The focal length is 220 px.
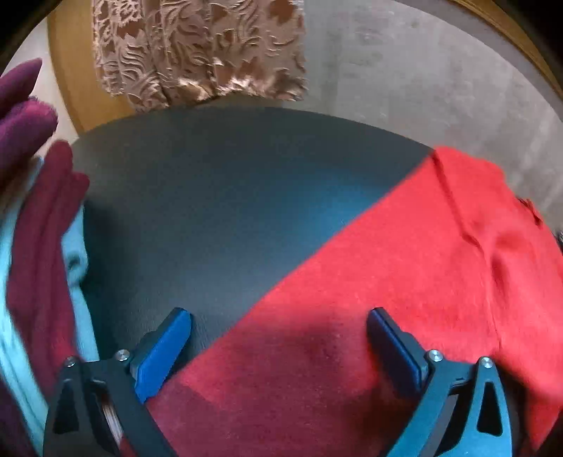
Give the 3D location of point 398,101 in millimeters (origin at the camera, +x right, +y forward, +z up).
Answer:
(237, 311, 276)

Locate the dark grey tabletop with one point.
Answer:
[218, 197]

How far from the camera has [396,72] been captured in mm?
264

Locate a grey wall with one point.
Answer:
(422,70)

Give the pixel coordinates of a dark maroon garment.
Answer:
(35, 225)

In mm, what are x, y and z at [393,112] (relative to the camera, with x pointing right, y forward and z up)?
(234, 337, 262)

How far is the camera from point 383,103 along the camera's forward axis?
33.1 cm

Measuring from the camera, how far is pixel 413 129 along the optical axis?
0.345 metres

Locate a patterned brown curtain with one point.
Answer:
(197, 53)

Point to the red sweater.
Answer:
(405,267)

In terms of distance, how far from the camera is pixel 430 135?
334 mm

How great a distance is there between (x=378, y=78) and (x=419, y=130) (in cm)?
13.8

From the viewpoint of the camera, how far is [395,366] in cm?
7.8

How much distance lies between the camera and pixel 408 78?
26.1cm

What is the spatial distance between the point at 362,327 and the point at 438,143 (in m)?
0.459

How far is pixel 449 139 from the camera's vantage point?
0.316 m

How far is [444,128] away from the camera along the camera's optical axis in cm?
30.3
